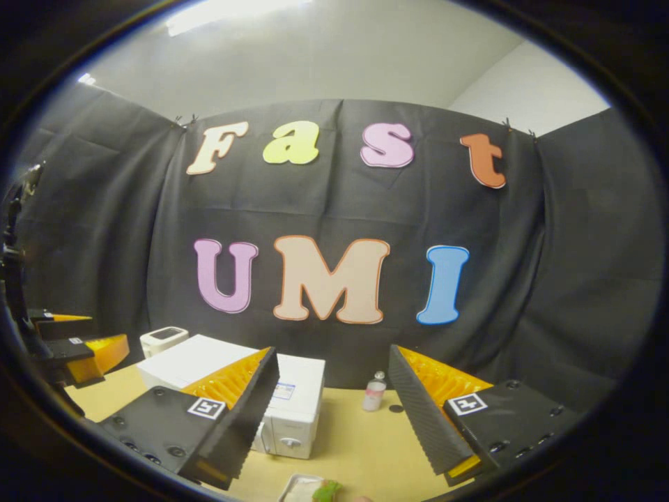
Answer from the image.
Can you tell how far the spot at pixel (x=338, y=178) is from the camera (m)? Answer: 0.707 m, roughly.
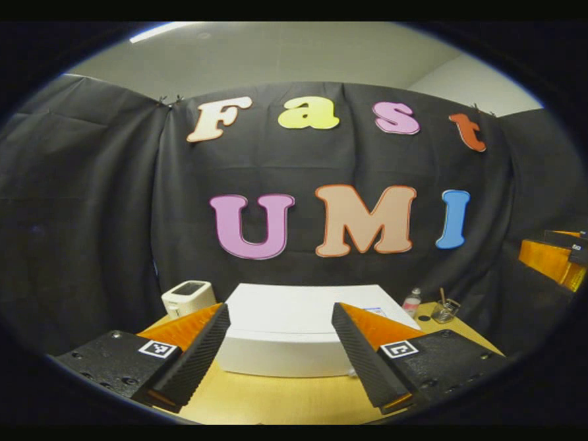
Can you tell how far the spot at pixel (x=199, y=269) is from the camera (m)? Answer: 0.629 m, roughly.
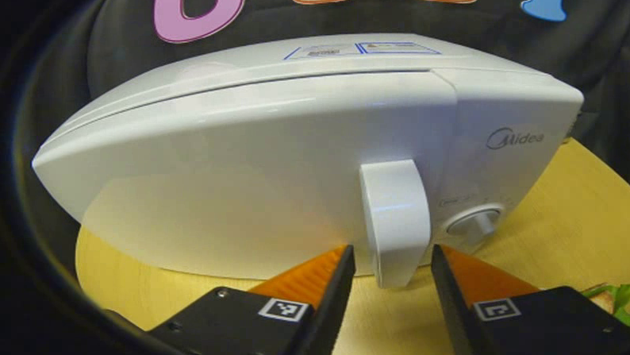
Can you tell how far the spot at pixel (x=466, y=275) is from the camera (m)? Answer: 0.090 m, roughly.
